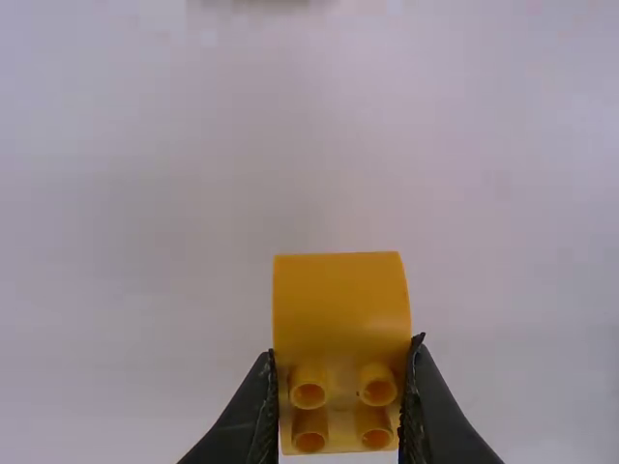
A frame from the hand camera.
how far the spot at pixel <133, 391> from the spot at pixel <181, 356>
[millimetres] About 38 millimetres.
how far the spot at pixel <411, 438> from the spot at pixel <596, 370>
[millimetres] About 226 millimetres.
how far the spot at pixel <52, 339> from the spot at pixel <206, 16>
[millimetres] About 170 millimetres.
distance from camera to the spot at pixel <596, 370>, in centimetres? About 22.8 centimetres.
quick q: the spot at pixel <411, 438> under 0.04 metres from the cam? No.
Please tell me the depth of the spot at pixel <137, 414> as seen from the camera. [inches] About 8.4 inches.
